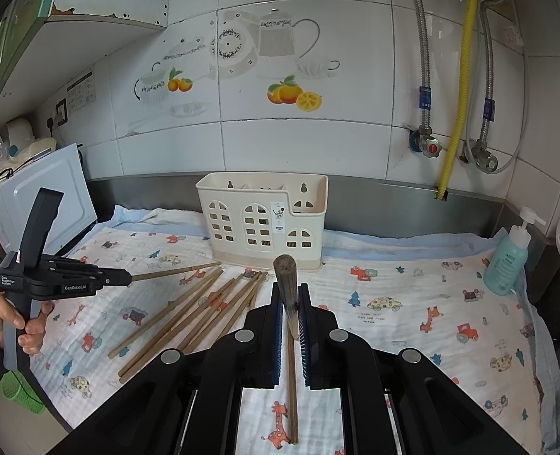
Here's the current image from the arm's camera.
real distance pixel (264, 280) to the cream utensil holder near (264, 223):
4 in
3D distance between pixel (242, 61) and pixel (316, 51):
5 in
the cream utensil holder near (264, 223) camera depth:
13 in
pixel (121, 177) camera range:
21 in
real distance pixel (121, 177) to pixel (177, 162):
8 in
pixel (264, 280) depth from viewpoint:
14 in
